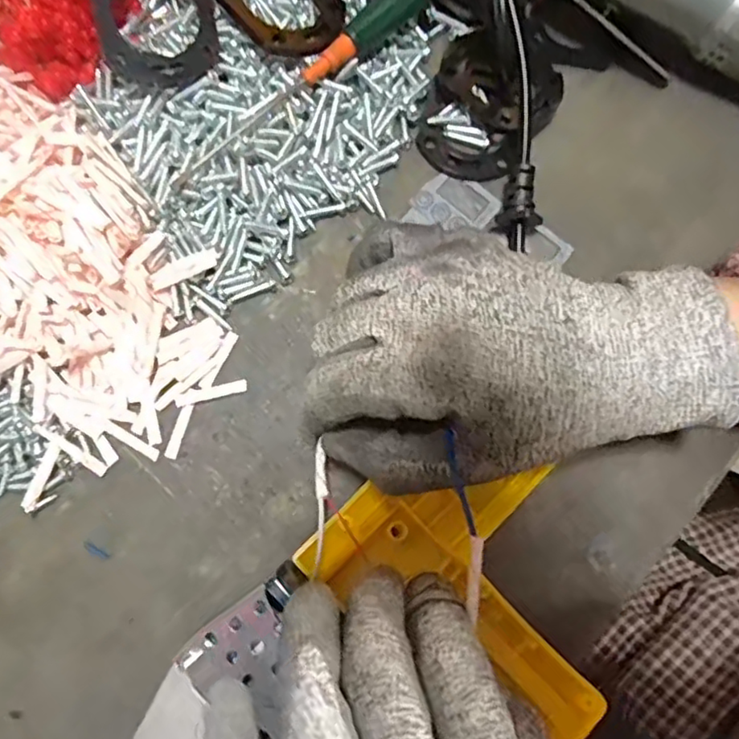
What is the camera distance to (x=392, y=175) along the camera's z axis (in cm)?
29.2

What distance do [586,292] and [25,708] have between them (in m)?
0.271

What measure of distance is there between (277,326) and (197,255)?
1.86 inches

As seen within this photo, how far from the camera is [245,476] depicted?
0.856 ft

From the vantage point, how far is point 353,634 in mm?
180

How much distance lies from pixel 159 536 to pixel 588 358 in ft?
0.598

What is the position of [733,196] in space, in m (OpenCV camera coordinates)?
(0.174, -0.083, 0.307)

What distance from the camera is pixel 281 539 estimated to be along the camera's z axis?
0.844 feet

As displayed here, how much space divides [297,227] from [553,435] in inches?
5.74

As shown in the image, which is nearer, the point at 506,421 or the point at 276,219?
the point at 506,421

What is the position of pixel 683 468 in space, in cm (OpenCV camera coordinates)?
(13.2, 4.2, 26.8)

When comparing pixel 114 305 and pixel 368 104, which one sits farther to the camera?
pixel 368 104

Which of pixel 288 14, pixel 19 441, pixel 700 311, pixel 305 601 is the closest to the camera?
pixel 305 601

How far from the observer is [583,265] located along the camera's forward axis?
0.293 metres

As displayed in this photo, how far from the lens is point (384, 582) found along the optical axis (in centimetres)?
19.8

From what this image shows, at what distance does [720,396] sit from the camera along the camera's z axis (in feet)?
0.718

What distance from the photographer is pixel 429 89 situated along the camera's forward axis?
11.80 inches

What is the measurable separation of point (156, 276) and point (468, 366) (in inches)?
5.78

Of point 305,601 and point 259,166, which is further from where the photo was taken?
point 259,166

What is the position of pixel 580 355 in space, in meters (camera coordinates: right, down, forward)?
(0.070, -0.005, 0.210)

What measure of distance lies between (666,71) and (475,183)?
10.3 cm

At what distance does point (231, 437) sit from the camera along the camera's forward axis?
263 millimetres

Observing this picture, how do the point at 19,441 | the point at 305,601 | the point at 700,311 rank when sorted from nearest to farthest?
the point at 305,601
the point at 700,311
the point at 19,441
